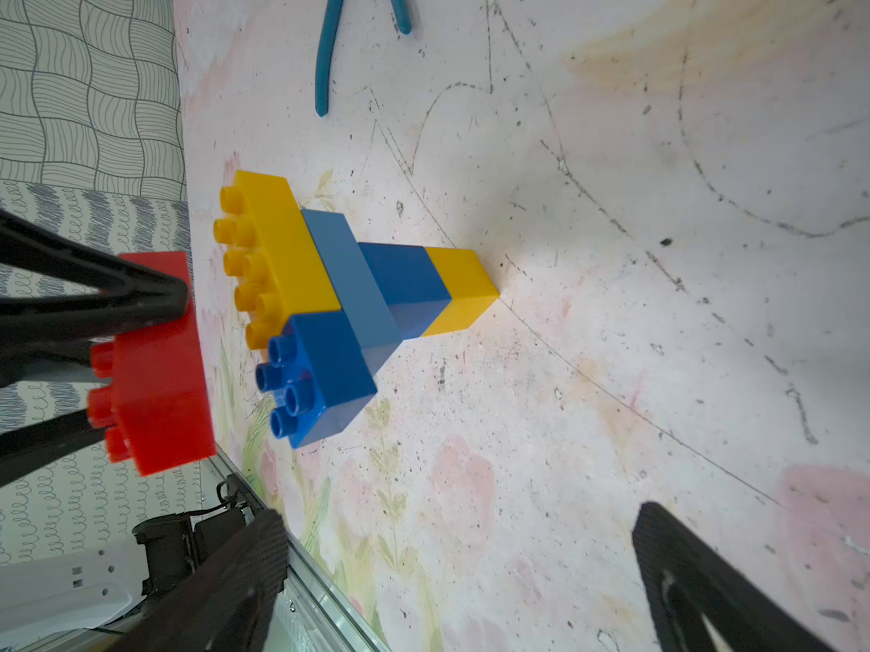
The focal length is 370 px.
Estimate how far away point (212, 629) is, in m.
0.069
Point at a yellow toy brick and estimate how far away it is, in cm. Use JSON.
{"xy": [273, 261], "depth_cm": 12.6}
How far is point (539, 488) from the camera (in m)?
0.195
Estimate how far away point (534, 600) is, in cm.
20.3
